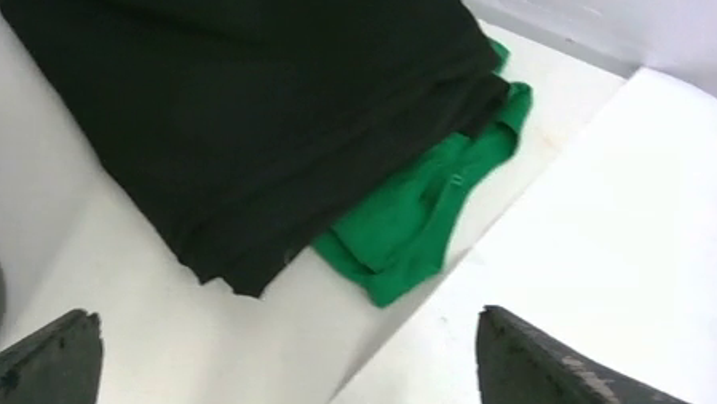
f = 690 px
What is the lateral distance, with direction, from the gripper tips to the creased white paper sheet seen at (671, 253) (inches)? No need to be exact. The lateral shift required before the jaws line up with the creased white paper sheet seen at (671, 253) is 10 in to the right.
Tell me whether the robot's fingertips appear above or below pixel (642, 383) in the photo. The robot's fingertips appear above pixel (642, 383) in the photo.
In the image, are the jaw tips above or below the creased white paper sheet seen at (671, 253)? In the image, the jaw tips are below the creased white paper sheet seen at (671, 253).
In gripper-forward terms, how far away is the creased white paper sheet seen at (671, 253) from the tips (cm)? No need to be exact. The along-axis distance from the fingertips to the creased white paper sheet seen at (671, 253) works out to 21 cm.
